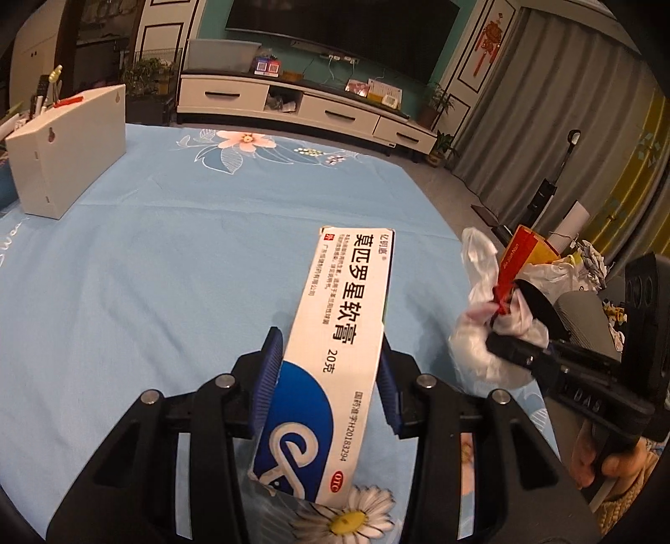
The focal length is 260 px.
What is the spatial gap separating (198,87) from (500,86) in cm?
266.8

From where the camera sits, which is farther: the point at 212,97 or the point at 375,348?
the point at 212,97

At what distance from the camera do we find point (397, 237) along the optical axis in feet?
1.105

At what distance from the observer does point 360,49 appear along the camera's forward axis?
1405mm

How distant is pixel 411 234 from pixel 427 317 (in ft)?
0.476

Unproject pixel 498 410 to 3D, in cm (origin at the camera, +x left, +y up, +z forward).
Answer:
(-5.3, -4.3, 5.6)

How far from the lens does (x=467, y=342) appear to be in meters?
0.159

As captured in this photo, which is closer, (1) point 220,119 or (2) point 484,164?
(1) point 220,119

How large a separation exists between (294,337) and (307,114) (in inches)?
72.02

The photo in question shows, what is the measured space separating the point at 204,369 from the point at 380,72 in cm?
228.4

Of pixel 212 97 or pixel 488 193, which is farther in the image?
pixel 488 193

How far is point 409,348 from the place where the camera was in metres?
0.220

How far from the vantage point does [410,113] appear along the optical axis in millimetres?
1932

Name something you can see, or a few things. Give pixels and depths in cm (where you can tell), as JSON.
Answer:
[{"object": "wrapper", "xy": [481, 301], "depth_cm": 17.0}, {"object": "TV cabinet", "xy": [301, 104], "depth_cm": 149.5}, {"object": "blue flowered cloth", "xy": [167, 259], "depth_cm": 20.2}, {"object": "white box", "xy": [67, 155]}]

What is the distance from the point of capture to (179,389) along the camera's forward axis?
5.44 inches

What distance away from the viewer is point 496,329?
0.490 ft

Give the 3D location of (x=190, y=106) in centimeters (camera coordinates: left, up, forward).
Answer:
(87.9, 106.6, 127.3)

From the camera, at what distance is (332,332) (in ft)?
0.344
